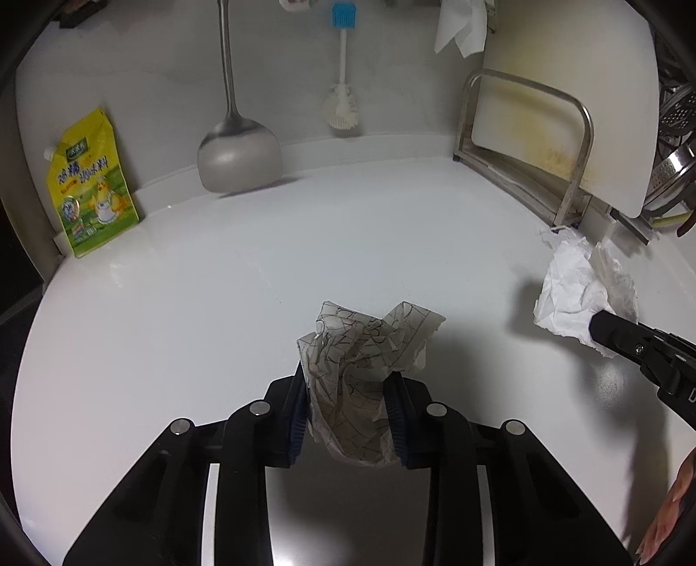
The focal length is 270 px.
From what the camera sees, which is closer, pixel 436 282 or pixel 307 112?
pixel 436 282

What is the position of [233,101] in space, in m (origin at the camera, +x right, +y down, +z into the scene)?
(-0.108, -0.180, 0.188)

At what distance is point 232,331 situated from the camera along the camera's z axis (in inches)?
6.39

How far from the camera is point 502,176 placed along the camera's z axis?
0.992ft

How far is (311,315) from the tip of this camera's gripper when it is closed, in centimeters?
5.1

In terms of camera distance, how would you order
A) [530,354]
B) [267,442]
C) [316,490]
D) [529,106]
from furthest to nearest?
[529,106] > [530,354] > [316,490] > [267,442]

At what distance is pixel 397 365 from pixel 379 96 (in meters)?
0.35

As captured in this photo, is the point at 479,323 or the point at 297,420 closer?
the point at 297,420

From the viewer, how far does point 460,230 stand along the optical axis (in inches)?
9.45

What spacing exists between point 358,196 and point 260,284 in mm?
155

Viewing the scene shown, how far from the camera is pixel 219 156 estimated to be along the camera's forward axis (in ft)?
0.73

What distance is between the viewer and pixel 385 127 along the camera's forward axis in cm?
32.9

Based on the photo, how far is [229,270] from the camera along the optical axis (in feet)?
0.66

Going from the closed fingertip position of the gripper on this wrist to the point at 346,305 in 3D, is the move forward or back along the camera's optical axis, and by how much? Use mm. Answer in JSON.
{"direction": "forward", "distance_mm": 47}

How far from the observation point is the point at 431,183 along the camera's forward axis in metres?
0.31

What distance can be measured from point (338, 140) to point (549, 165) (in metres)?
0.28

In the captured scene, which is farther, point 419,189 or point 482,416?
point 419,189

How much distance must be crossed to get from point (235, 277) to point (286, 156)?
7.84 inches

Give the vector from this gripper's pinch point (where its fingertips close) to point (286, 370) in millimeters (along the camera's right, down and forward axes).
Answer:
(-35, 10, 14)

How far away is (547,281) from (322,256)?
0.16 m

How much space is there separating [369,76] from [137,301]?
0.37m

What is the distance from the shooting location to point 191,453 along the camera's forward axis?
0.183ft

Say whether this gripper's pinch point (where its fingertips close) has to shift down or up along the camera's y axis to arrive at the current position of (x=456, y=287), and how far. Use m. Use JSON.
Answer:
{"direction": "up", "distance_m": 0.038}

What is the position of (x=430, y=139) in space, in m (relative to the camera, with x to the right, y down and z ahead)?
(0.129, -0.239, 0.358)

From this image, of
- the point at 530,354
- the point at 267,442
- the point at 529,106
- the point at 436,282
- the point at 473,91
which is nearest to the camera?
the point at 267,442

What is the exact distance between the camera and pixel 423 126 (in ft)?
1.13

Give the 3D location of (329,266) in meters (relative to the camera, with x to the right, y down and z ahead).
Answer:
(-0.015, -0.019, 0.203)
